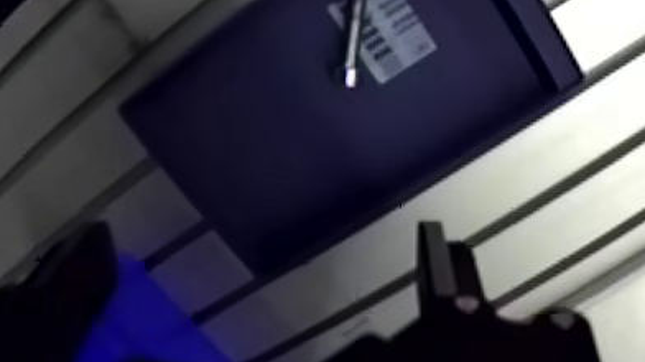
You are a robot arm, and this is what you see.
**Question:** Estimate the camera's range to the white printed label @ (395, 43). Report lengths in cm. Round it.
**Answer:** approximately 32 centimeters

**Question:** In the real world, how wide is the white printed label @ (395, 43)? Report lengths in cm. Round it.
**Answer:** approximately 3 centimeters

